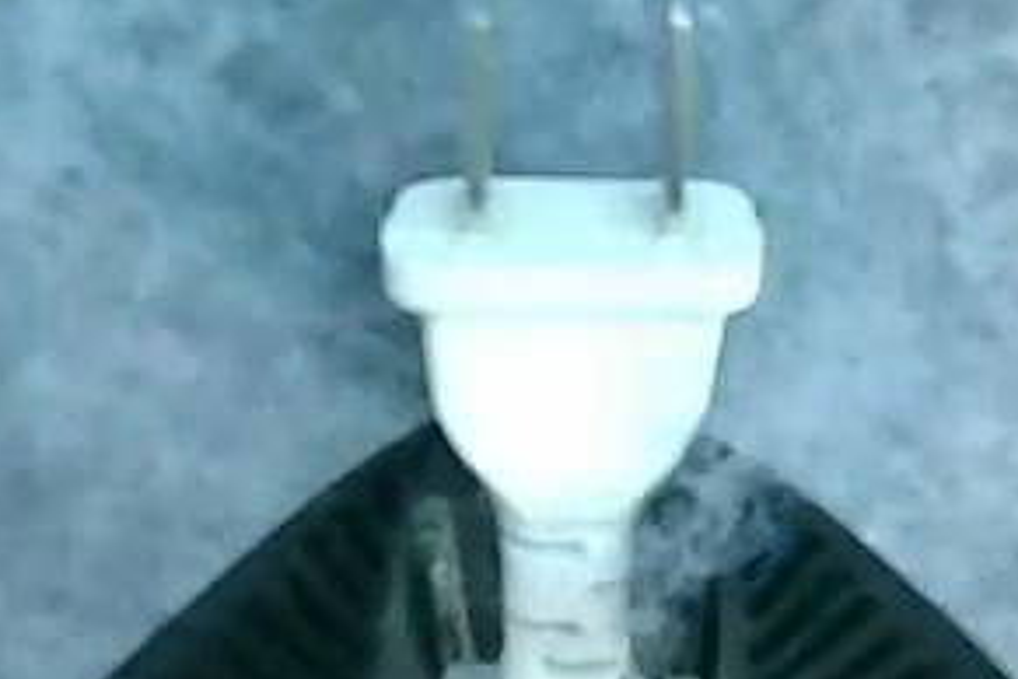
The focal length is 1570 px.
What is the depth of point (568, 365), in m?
0.102
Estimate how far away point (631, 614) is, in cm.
11.3
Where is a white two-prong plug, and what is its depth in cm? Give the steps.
Location: (578, 295)
Edge pixels: (432, 389), (757, 290)
Apparent span = sqrt((757 - 432)^2 + (389 - 290)^2) = 340 px
Actual span ≈ 2.3 cm
Depth = focal length * actual span / apparent span = 1570 * 2.3 / 340 = 10.6 cm
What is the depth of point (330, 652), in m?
0.098
